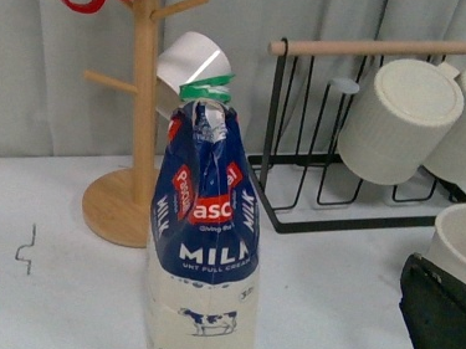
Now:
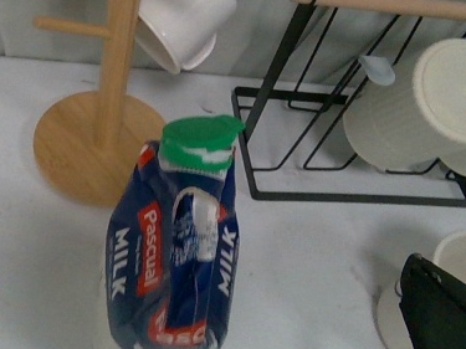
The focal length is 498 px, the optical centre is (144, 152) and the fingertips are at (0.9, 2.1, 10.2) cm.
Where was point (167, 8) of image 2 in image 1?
[179, 72]
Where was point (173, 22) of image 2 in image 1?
[185, 82]
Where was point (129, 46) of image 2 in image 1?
[153, 101]
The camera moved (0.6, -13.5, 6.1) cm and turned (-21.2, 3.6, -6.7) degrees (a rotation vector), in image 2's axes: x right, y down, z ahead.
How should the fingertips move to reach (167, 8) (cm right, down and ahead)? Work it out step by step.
In image 1: (179, 72)
Lens distortion: small
With the camera's turn undone = (179, 72) rotated by (21.2, -3.6, 6.7) degrees = (172, -135)
Disparity in y = -135 - 8 = -143 px
Pixels from centre = -135 - 152 = -287 px
Depth = (focal length * move down - pixels from centre * move ahead) / disparity = (498 * (-13.5) - (-287) * 6.1) / (-143) = (-6723 - (-1750.7)) / (-143) = -4972.3 / (-143) = 34.8 cm
Right of the camera = (x - centre x) * depth / focal length = (167 - 144) * 34.8 / 498 = 1.6 cm
Down from the camera = (y - centre y) * depth / focal length = (8 - 152) * 34.8 / 498 = -10.1 cm
Offset = (right, down, depth) - fingertips = (1.6, -10.1, 34.8) - (0.9, 2.1, 10.2) = (0.7, -12.2, 24.6) cm
Between the fingers? no
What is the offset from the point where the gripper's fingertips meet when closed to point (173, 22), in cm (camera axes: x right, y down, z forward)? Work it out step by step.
In image 1: (185, 82)
Lens distortion: small
With the camera's turn undone = (185, 82) rotated by (21.2, -3.6, 6.7) degrees = (177, -121)
Disparity in y = -121 - 22 = -143 px
Pixels from centre = -121 - 152 = -273 px
Depth = (focal length * move down - pixels from centre * move ahead) / disparity = (498 * (-13.5) - (-273) * 6.1) / (-143) = (-6723 - (-1665.3)) / (-143) = -5057.7 / (-143) = 35.4 cm
Right of the camera = (x - centre x) * depth / focal length = (173 - 144) * 35.4 / 498 = 2.1 cm
Down from the camera = (y - centre y) * depth / focal length = (22 - 152) * 35.4 / 498 = -9.2 cm
Offset = (right, down, depth) - fingertips = (2.1, -9.2, 35.4) - (0.9, 2.1, 10.2) = (1.2, -11.3, 25.2) cm
Between the fingers? no
